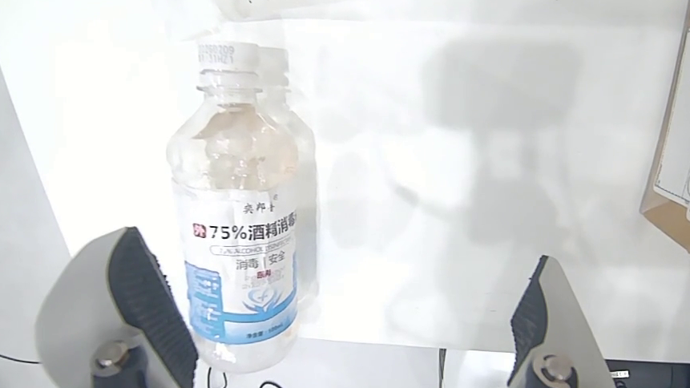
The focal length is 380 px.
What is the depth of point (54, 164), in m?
0.264
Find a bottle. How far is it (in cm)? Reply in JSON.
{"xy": [233, 159], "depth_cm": 18.3}
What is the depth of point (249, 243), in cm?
19.4
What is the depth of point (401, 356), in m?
1.038
